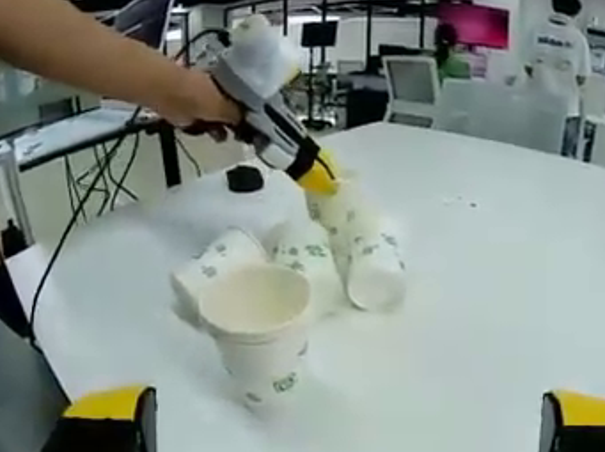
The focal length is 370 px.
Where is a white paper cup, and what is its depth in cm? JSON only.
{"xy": [302, 250], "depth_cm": 34.7}
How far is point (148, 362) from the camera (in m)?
0.278
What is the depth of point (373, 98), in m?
4.277
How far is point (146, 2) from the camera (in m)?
0.565
